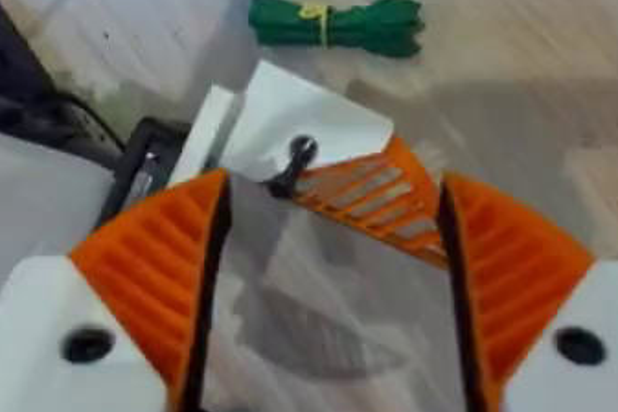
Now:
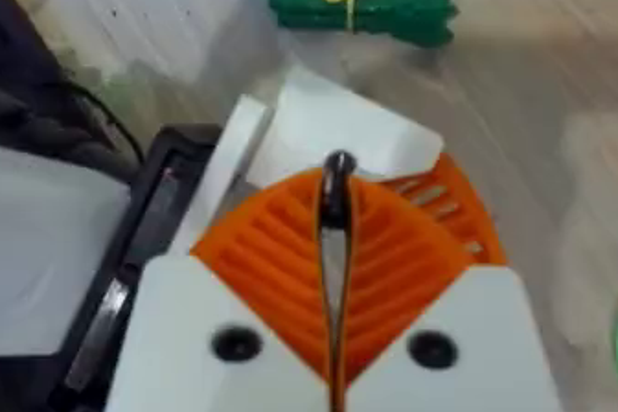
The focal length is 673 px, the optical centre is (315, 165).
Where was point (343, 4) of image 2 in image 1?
[316, 20]
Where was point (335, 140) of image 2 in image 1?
[299, 126]
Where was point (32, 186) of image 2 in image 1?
[28, 166]
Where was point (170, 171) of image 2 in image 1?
[151, 156]
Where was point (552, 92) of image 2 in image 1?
[514, 98]
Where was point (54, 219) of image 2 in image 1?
[48, 197]
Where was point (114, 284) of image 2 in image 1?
hidden
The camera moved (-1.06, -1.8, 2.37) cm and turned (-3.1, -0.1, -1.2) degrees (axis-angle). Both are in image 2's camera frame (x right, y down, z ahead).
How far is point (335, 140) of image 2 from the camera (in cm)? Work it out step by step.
In image 1: (299, 126)
Lens distortion: small
Corrected for the turn = (299, 126) rotated by (3.1, 0.1, 1.2) degrees = (301, 89)
Parallax in y = 89 - 140 = -51 px
Pixels from centre = 89 - 165 = -76 px
Depth = (focal length × move down - pixels from centre × move ahead) / parallax = (673 × (-1.8) - (-76) × 2.37) / (-51) = (-1211.4 - (-180.12)) / (-51) = -1031.28 / (-51) = 20.2 cm
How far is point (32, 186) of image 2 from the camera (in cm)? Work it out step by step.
In image 1: (28, 166)
Lens distortion: small
Corrected for the turn = (28, 166) rotated by (3.1, 0.1, 1.2) degrees = (29, 124)
Parallax in y = 124 - 186 = -62 px
Pixels from centre = 124 - 165 = -41 px
Depth = (focal length × move down - pixels from centre × move ahead) / parallax = (673 × (-1.8) - (-41) × 2.37) / (-62) = (-1211.4 - (-97.17)) / (-62) = -1114.23 / (-62) = 18.0 cm
